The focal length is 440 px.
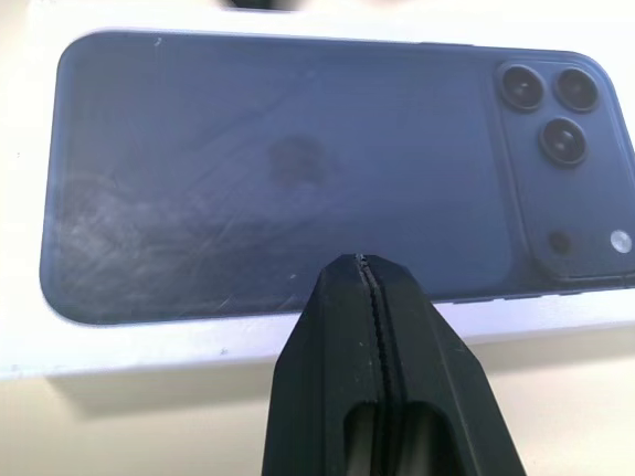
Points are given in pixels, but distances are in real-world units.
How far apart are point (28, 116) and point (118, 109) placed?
0.021 metres

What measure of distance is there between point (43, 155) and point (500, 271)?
0.115m

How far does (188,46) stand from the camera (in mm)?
115

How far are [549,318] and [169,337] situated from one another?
0.094 metres

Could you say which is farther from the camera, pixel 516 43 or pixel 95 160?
pixel 516 43

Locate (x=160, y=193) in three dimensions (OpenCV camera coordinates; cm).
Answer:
(-3.6, -1.0, 10.2)

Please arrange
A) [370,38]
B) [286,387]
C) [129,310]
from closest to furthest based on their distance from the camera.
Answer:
1. [286,387]
2. [129,310]
3. [370,38]

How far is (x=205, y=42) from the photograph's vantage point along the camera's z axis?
116mm

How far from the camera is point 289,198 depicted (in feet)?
0.349

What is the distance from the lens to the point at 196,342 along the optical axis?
0.095 metres

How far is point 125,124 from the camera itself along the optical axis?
0.105 metres

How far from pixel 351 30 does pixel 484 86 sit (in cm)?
4.3

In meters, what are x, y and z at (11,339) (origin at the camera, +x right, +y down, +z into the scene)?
(-0.064, 0.021, 0.091)

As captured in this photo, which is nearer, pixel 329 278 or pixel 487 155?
pixel 329 278

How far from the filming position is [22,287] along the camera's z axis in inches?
3.66

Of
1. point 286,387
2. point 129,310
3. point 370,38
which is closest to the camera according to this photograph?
point 286,387

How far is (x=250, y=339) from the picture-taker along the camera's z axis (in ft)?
0.315

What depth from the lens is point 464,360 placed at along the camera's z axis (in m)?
0.066

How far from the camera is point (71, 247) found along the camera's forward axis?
0.311ft

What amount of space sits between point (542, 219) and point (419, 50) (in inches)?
2.38

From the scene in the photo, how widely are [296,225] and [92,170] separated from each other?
49 millimetres

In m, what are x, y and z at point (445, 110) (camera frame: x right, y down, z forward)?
(0.036, -0.036, 0.124)
